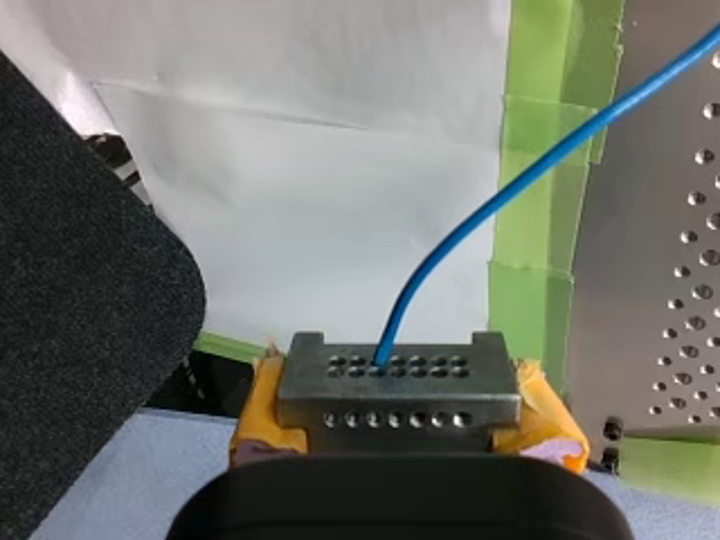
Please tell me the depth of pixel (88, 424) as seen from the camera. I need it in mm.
around 451 mm
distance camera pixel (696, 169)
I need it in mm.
around 273 mm
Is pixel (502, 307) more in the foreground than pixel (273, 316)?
yes
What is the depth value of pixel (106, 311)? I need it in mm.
around 461 mm
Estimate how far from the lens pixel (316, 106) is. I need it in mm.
around 345 mm
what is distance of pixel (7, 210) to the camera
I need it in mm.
around 424 mm
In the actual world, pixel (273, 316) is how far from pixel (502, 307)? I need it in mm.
around 170 mm
